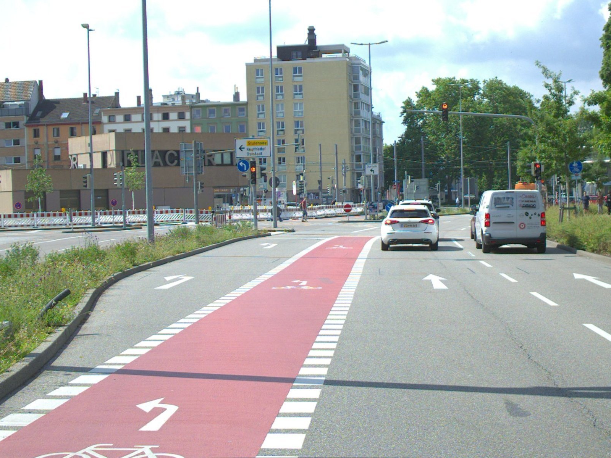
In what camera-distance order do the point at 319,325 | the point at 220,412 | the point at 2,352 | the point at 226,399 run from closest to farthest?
the point at 220,412, the point at 226,399, the point at 2,352, the point at 319,325

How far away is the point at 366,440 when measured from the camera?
329 inches

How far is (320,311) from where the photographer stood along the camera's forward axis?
18.3 metres

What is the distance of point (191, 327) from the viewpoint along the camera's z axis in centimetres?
1586

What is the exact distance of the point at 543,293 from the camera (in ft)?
71.4

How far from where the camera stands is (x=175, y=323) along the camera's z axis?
53.9 ft

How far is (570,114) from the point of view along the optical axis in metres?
47.0

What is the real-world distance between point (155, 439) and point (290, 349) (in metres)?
5.13

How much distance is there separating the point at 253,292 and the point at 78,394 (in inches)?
466

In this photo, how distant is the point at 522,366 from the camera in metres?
12.1

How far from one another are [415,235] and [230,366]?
28947 millimetres

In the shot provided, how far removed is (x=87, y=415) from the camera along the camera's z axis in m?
9.33

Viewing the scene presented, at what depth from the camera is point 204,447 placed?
8034mm

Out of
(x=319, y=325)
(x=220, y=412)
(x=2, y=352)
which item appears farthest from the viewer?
(x=319, y=325)

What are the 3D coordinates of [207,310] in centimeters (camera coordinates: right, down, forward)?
(-138, 114, 1834)

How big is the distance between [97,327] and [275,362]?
404 centimetres

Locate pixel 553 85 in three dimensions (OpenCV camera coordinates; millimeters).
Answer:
(8923, -5144, 47056)

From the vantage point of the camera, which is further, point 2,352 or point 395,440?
point 2,352

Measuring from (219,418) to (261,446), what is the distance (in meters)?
1.03

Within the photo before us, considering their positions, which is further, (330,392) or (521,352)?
(521,352)

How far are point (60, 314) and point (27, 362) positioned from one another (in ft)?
13.3

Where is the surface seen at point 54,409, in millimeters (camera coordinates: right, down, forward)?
(-1826, 1304, 9526)
